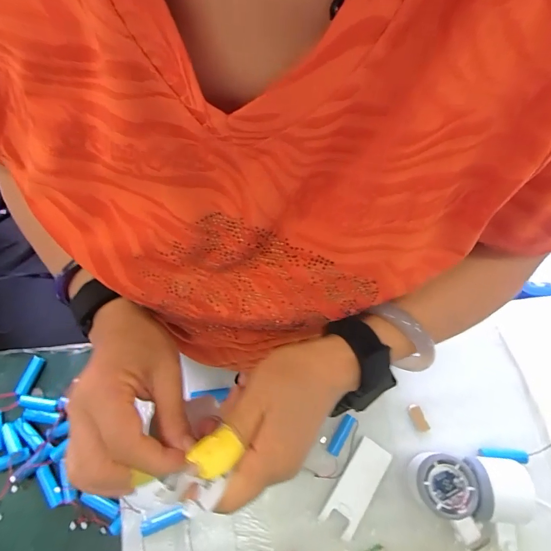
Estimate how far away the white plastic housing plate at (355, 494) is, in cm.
39.6
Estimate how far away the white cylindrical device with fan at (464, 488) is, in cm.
37.6
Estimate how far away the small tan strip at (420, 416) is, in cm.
42.9
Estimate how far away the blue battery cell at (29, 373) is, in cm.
46.9
